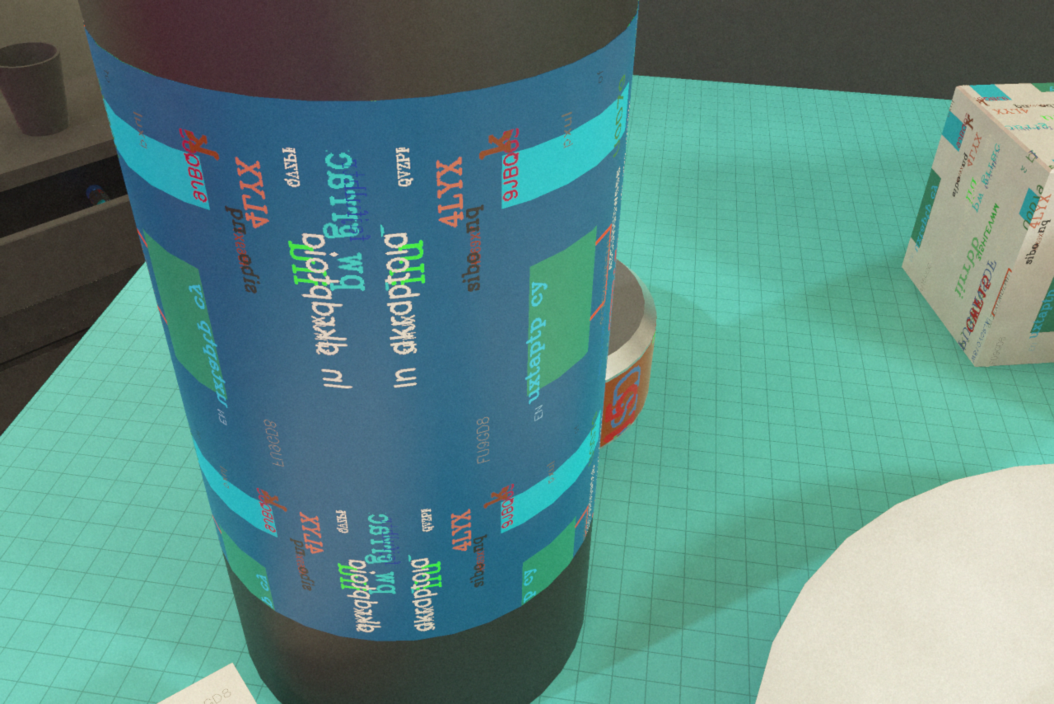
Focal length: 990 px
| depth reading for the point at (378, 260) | 14.3 centimeters |
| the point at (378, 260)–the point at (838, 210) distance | 31.6 centimeters |
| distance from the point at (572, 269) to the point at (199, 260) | 5.8 centimeters |
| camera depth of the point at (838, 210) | 41.6 centimeters |
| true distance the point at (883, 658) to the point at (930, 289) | 17.5 centimeters |
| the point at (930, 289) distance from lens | 36.1 centimeters |
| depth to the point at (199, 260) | 15.0 centimeters |
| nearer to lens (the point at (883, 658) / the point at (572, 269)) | The point at (572, 269) |
